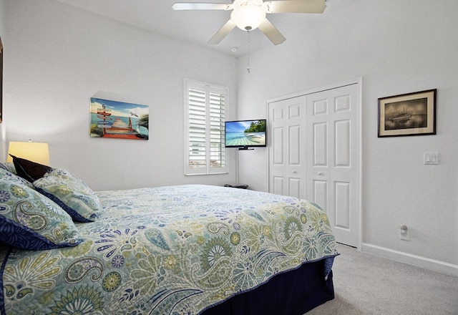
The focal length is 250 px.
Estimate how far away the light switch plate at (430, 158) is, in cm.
255.0
